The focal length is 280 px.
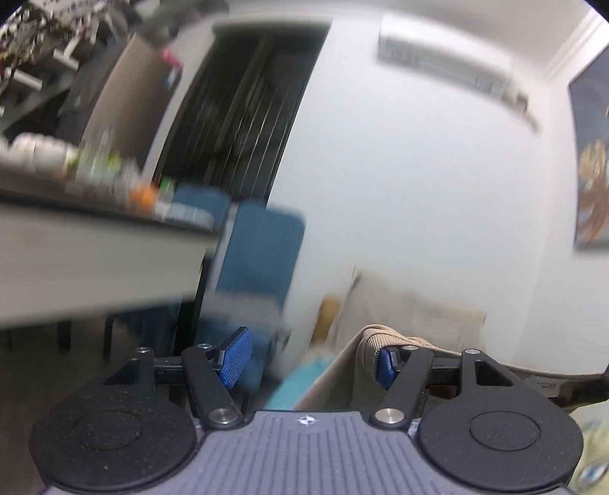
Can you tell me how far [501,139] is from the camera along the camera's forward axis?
1.19m

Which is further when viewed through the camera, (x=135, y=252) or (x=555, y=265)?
(x=555, y=265)

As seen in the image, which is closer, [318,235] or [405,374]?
[405,374]

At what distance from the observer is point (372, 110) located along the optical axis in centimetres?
121.9

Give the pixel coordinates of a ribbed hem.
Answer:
(375, 337)

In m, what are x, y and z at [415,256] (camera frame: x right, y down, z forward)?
(0.471, -0.039, 1.228)

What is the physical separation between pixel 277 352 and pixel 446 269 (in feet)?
2.79

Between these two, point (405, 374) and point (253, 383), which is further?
point (253, 383)

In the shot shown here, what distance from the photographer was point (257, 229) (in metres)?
1.28

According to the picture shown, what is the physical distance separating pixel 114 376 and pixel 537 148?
193.6 cm

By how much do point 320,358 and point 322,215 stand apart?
619 mm

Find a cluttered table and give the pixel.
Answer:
(95, 248)

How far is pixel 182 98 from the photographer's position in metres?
1.34

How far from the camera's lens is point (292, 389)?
75.0cm

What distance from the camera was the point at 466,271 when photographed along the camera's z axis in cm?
120.1

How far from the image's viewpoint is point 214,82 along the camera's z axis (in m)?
1.34

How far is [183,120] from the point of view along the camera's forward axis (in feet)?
4.49

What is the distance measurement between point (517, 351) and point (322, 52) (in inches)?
74.24

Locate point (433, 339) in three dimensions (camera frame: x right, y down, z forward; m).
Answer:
(0.517, 0.314, 1.094)
